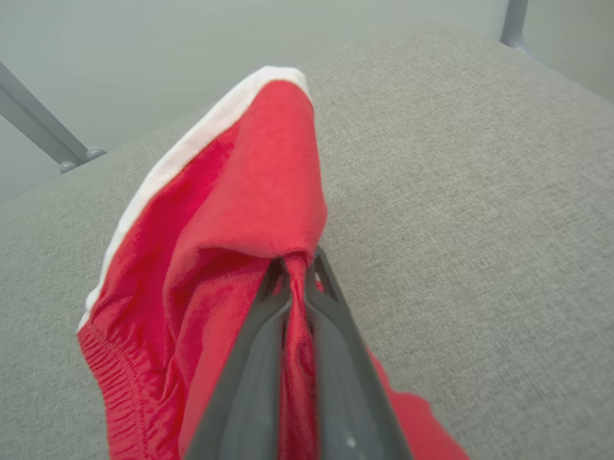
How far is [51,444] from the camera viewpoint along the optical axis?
170 mm

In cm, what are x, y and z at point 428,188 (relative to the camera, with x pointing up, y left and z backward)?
(2.7, -8.0, -21.3)

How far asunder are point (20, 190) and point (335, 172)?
2.454ft

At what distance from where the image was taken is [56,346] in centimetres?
20.4

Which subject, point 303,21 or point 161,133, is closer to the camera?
point 161,133

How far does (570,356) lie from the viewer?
14.9 centimetres

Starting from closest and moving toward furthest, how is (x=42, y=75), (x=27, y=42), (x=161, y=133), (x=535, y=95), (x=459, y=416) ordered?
(x=459, y=416) → (x=535, y=95) → (x=161, y=133) → (x=27, y=42) → (x=42, y=75)

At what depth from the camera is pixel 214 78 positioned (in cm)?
59.9

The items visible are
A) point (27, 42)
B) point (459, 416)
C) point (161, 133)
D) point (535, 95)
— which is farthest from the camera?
point (27, 42)

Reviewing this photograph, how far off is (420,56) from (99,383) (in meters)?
0.37

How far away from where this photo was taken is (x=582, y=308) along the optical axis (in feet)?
0.52

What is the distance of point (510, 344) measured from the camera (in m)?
0.16

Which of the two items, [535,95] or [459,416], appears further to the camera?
[535,95]

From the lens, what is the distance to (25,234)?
0.957ft

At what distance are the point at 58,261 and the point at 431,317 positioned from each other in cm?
28.7

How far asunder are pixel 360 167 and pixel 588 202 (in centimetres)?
13.5

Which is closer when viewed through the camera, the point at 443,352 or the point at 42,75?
the point at 443,352

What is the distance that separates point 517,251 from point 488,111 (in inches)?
4.79

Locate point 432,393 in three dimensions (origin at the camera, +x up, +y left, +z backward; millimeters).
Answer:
(-77, -59, -152)

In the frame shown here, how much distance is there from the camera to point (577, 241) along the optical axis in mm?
177

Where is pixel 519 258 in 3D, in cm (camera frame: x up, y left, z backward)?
(-1.6, -11.5, -17.7)

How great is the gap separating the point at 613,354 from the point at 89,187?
0.41 metres

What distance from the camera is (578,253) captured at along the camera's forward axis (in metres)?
0.17
